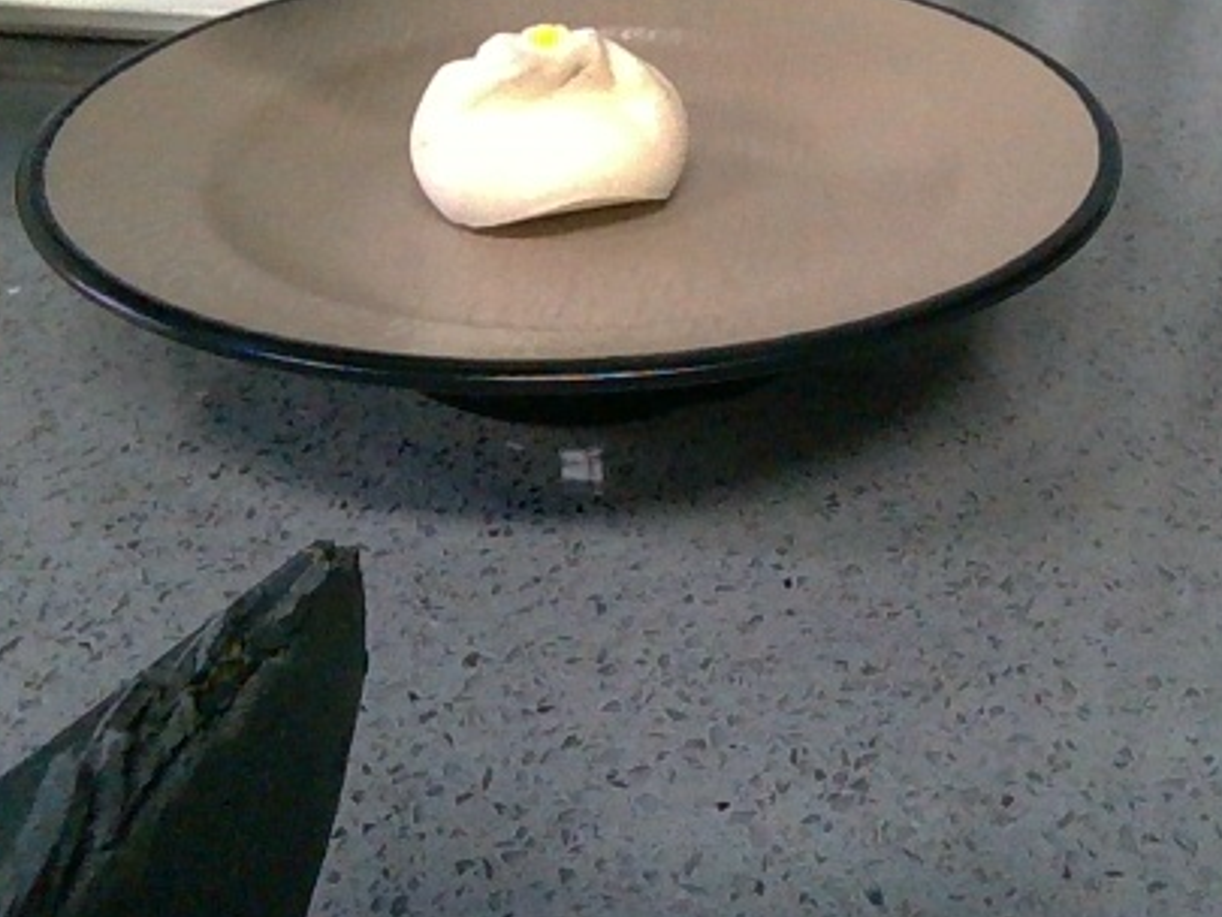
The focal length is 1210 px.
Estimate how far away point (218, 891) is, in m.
0.077
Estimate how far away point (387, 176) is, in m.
0.287
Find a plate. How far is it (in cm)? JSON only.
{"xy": [970, 149], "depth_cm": 27.4}
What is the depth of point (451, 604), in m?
0.199
